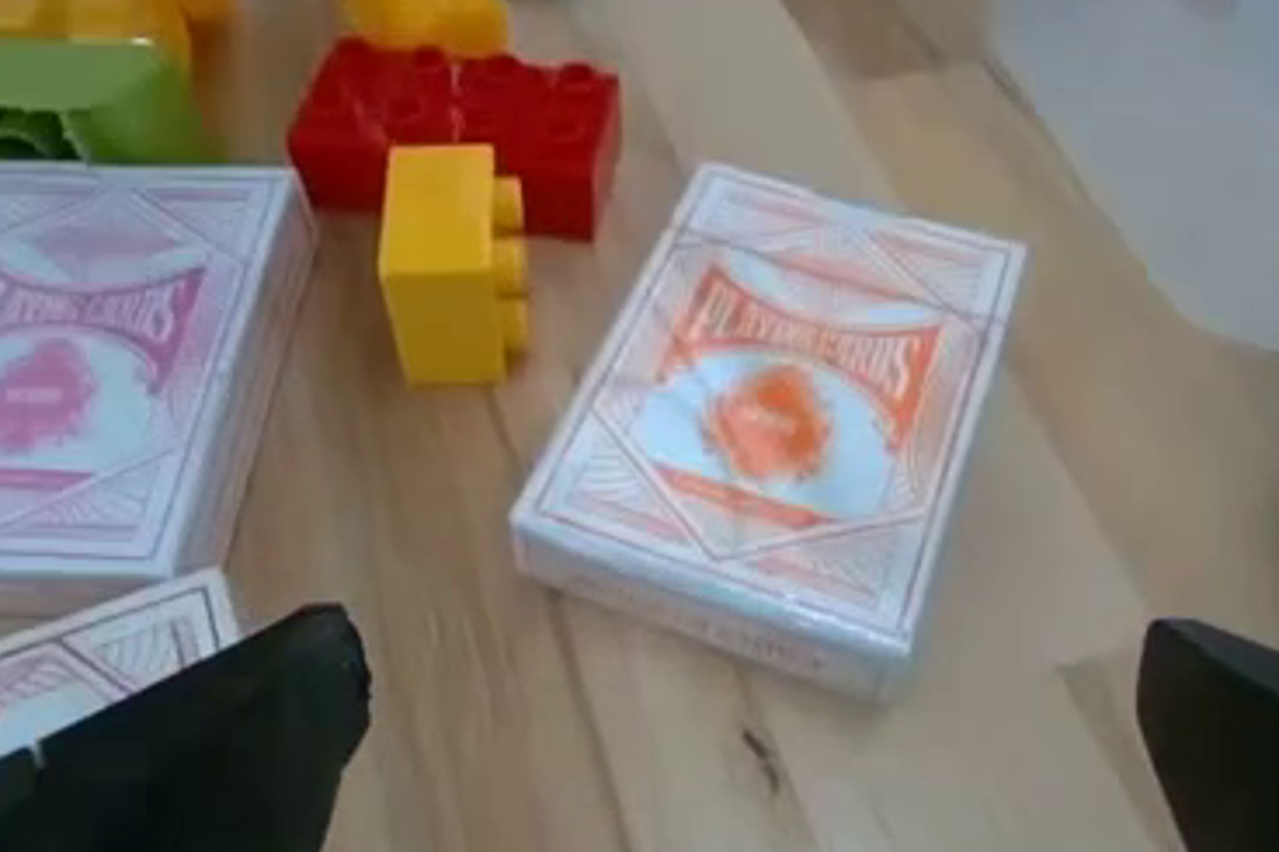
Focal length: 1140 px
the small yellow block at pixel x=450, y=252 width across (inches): 1
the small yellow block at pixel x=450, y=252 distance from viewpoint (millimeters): 195
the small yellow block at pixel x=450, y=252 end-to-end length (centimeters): 4
